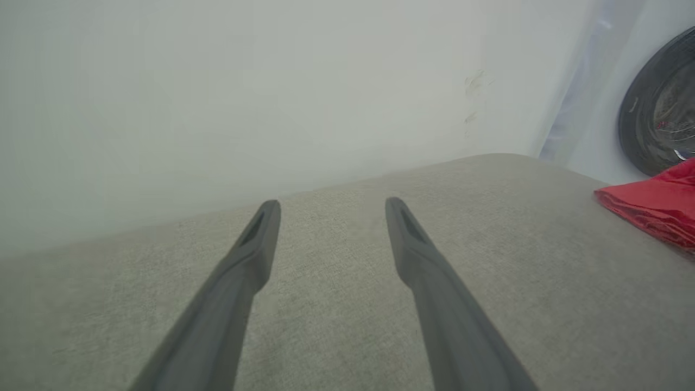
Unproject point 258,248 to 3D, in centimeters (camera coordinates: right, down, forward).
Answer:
(-2.5, 1.8, 7.7)

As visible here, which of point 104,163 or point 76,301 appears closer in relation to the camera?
point 76,301

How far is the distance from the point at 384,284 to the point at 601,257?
21.8cm

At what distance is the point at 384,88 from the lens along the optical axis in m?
0.530

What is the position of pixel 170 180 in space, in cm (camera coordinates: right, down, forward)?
(-27.0, -1.0, 40.5)

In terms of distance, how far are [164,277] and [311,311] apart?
0.386 ft

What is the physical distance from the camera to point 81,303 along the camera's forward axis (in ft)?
0.572

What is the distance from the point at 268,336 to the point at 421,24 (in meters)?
0.566

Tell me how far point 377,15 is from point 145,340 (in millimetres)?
522

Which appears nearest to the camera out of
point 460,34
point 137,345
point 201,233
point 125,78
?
point 137,345

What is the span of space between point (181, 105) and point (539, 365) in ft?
1.527

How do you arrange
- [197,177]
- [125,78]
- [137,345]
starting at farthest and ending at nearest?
[197,177] → [125,78] → [137,345]

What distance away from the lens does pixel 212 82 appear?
0.378 meters

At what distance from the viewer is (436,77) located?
1.907 feet

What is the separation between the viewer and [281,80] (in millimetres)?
424

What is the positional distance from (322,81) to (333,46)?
5.8 centimetres

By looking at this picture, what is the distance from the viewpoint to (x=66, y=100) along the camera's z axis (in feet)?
1.005

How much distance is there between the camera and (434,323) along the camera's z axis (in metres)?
0.067

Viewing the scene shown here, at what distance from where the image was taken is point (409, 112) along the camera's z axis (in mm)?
589

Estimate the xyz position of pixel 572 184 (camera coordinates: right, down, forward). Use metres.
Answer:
(0.345, -0.003, 0.396)

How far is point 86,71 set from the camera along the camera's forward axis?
0.304 metres

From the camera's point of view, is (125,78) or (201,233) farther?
(125,78)

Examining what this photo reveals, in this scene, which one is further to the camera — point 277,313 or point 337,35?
point 337,35
